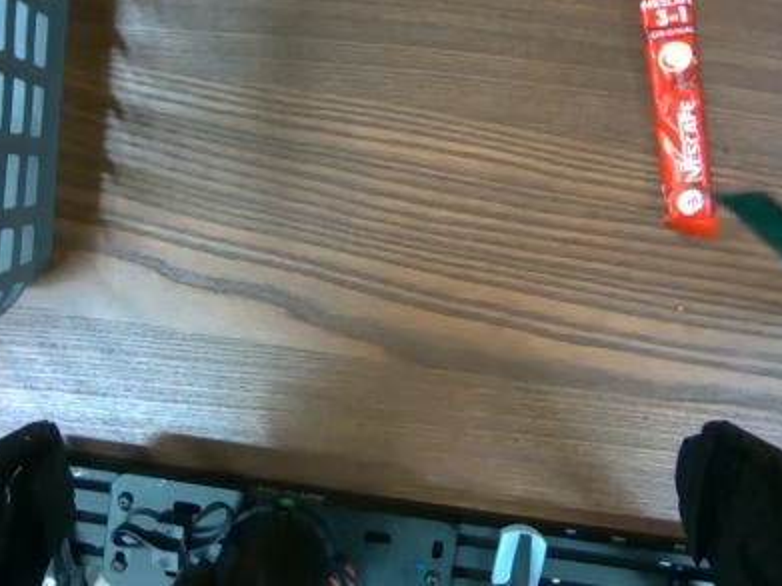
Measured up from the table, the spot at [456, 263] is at 0.00m.
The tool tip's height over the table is 0.29m.
